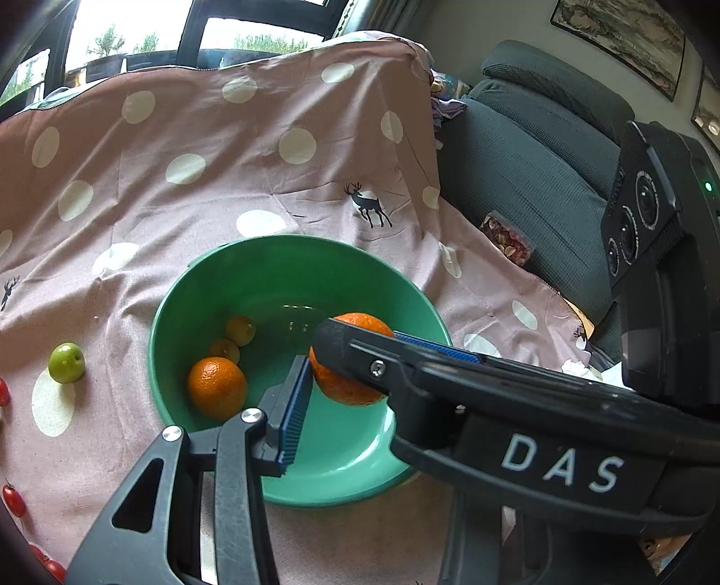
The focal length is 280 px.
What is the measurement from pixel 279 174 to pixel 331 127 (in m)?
0.136

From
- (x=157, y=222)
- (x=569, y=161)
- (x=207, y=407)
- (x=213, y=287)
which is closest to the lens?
(x=207, y=407)

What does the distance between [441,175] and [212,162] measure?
497 mm

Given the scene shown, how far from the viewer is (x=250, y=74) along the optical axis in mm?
377

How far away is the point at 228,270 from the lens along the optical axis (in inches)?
8.02

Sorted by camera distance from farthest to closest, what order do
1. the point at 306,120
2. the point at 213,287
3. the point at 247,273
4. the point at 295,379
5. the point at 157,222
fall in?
the point at 306,120 > the point at 157,222 > the point at 247,273 > the point at 213,287 > the point at 295,379

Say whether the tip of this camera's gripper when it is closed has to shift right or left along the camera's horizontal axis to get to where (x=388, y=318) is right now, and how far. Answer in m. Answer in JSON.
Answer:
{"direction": "right", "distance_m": 0.025}

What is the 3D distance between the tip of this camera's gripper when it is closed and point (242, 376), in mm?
99

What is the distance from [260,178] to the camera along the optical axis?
1.328ft

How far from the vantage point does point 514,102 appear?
604 millimetres

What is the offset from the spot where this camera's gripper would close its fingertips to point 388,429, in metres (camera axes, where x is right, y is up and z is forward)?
(0.023, -0.074, 0.074)

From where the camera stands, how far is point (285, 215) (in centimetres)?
37.5

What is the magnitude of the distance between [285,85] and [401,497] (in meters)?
0.642

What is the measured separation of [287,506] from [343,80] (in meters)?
0.608

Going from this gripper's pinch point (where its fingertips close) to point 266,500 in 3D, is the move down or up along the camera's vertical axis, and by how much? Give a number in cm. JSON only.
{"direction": "down", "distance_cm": 5.7}

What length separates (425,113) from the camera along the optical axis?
49.4 cm

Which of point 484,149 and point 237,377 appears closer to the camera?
point 237,377

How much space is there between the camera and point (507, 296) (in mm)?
474

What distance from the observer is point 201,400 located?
151 millimetres

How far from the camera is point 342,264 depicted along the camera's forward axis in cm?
24.5

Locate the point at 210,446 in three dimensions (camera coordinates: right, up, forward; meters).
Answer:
(-0.043, -0.044, 0.062)

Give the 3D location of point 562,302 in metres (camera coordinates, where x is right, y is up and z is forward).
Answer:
(0.414, -0.015, 0.457)

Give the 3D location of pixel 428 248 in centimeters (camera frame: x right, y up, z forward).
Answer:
(11.6, 8.0, 46.1)

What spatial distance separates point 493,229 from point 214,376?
0.545 meters

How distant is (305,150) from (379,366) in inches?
18.21

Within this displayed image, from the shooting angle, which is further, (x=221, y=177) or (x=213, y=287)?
(x=221, y=177)

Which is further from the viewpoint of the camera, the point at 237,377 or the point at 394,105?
the point at 394,105
